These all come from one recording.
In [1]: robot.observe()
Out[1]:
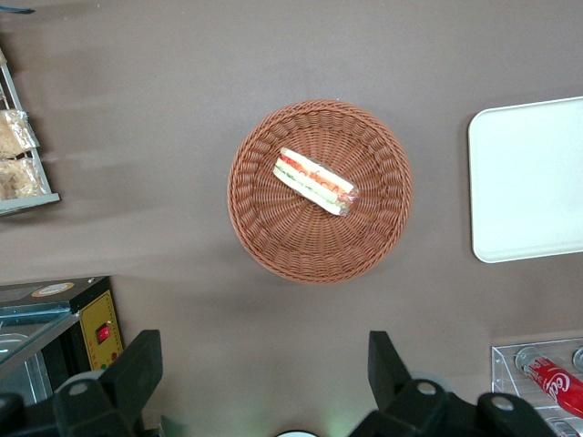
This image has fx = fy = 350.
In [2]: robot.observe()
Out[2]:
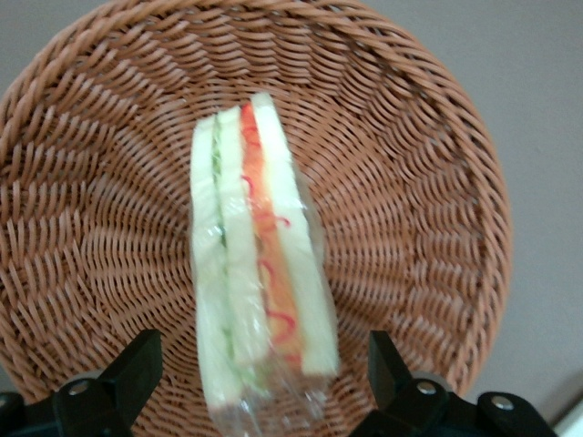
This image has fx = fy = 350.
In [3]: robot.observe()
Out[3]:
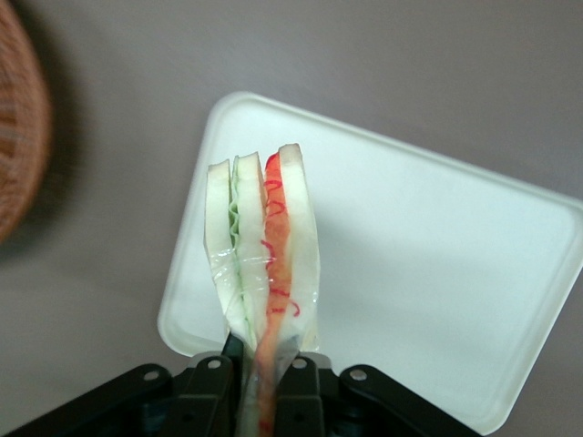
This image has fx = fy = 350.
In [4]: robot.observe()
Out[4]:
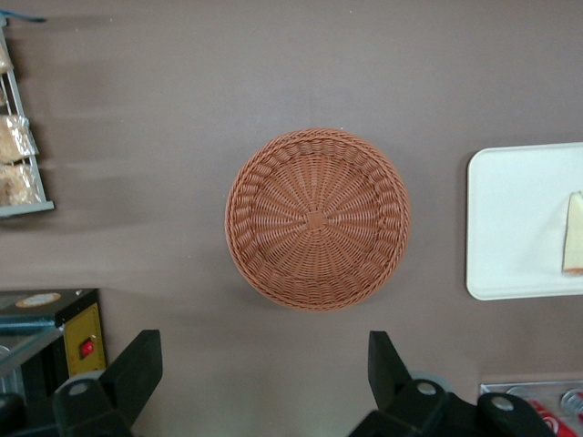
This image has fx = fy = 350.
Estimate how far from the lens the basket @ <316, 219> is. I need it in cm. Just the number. 60.1
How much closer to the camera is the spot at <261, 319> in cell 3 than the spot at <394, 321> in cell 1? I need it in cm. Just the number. 52.4
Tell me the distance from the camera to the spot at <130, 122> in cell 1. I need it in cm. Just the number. 59.2
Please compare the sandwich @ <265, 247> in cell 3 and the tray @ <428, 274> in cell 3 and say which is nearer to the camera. sandwich
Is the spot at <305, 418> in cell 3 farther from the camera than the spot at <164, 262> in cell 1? no
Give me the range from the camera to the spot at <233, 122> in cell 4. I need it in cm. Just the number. 58.7
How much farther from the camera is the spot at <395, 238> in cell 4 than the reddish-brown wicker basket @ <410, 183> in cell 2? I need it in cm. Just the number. 34.9
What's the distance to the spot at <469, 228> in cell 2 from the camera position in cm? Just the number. 19.4
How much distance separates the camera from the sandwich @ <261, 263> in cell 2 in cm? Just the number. 13.3
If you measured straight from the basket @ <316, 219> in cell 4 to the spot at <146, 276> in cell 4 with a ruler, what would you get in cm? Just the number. 31.9
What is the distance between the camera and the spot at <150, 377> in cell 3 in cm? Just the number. 10.7
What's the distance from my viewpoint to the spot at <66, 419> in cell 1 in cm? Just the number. 9.1
